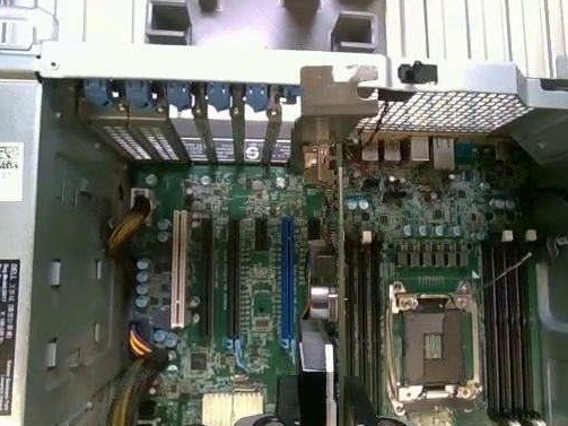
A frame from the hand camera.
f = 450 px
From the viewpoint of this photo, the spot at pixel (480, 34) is 16 in away.
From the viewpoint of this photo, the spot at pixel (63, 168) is 9 in away.
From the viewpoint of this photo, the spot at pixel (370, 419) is 4 in away.
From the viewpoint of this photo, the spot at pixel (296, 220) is 14 in away.
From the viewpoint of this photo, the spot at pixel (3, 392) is 7 in away.
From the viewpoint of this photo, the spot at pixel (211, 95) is 9 in away.
